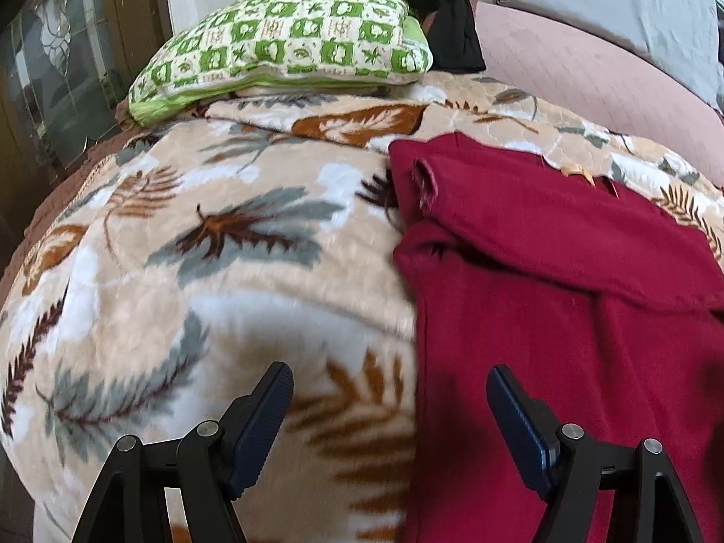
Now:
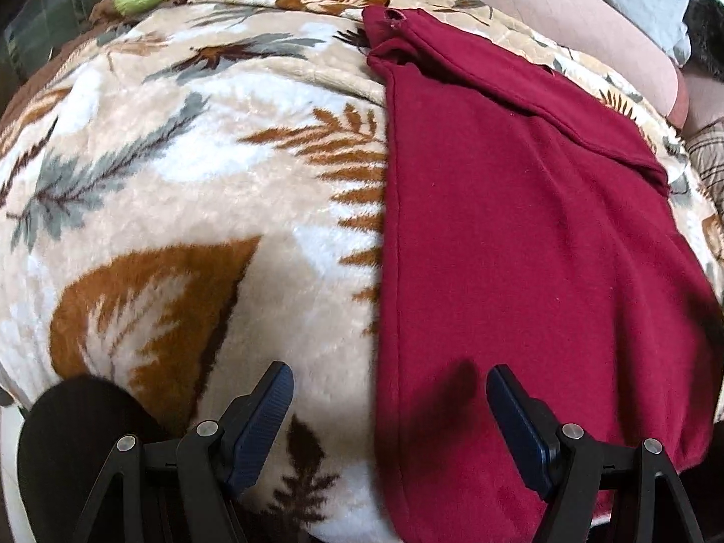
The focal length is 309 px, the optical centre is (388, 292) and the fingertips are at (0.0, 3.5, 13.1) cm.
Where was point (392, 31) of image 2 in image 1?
[422, 214]
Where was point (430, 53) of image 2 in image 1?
[473, 243]
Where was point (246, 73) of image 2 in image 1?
[246, 293]
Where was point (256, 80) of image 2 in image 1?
[257, 307]
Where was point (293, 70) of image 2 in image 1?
[301, 288]
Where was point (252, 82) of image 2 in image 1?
[253, 310]
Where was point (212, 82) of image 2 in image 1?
[211, 300]
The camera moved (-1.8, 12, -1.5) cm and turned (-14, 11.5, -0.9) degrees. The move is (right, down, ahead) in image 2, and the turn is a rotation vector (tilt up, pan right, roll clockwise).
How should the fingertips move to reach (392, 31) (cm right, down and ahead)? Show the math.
Match in image 1: (422, 214)
Lens distortion: too large to triangulate
Depth ~ 18.8 cm
Right of the camera ~ 0.3 cm
Down from the camera ~ -21.7 cm
From the fingertips = (right, down, depth) - fingertips = (0.3, -21.7, 18.8) - (0.0, 3.5, 13.1) = (0.3, -25.2, 5.7) cm
Would the fingertips close on that exact spot? no
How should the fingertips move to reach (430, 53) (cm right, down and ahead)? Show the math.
Match in image 1: (473, 243)
Lens distortion: too large to triangulate
Depth ~ 19.6 cm
Right of the camera ~ 3.5 cm
Down from the camera ~ -19.6 cm
From the fingertips = (right, down, depth) - fingertips = (3.5, -19.6, 19.6) - (0.0, 3.5, 13.1) = (3.5, -23.1, 6.5) cm
Would the fingertips close on that exact spot? no
